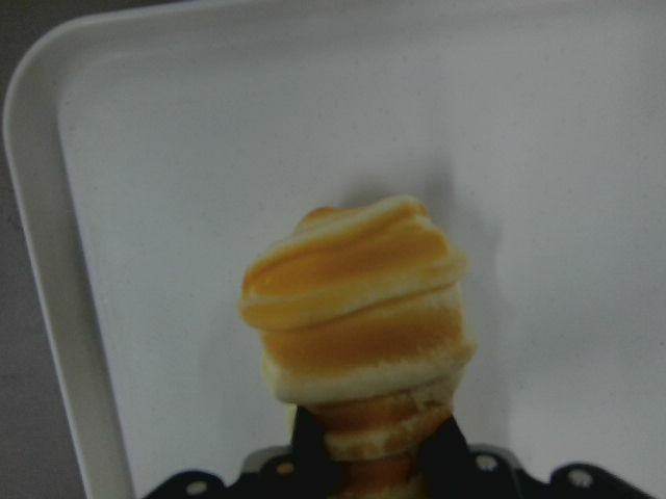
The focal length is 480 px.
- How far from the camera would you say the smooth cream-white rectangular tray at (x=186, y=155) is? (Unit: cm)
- 15.4 cm
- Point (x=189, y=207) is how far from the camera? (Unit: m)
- 0.157 m
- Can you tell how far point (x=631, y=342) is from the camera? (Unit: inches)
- 6.1 in
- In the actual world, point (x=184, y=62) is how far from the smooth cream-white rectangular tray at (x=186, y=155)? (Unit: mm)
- 28 mm
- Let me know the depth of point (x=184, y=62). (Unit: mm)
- 148 mm
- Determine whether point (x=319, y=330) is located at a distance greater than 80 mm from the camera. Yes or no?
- Yes
